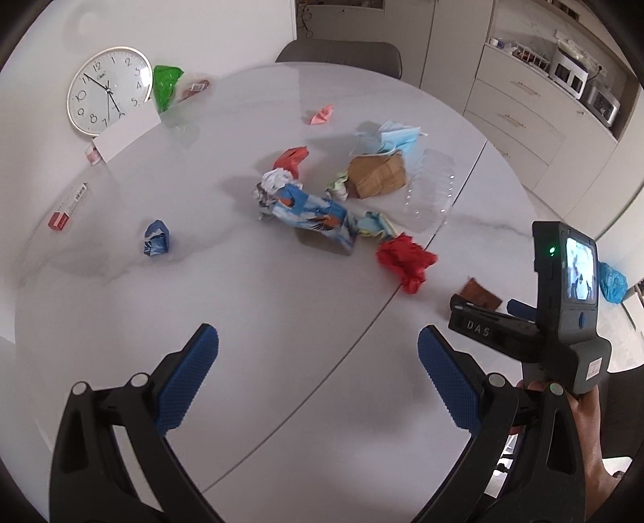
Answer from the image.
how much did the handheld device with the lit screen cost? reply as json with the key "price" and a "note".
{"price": null, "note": "can't tell the price from a photo"}
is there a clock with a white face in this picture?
yes, there's a round one with a white face near the upper left.
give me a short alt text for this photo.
crumpled litter scattered on a white marble table
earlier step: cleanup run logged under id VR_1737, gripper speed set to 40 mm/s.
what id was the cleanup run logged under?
VR_1737
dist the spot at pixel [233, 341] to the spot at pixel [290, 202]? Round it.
16 centimeters
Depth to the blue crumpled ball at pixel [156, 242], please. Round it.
27 centimeters
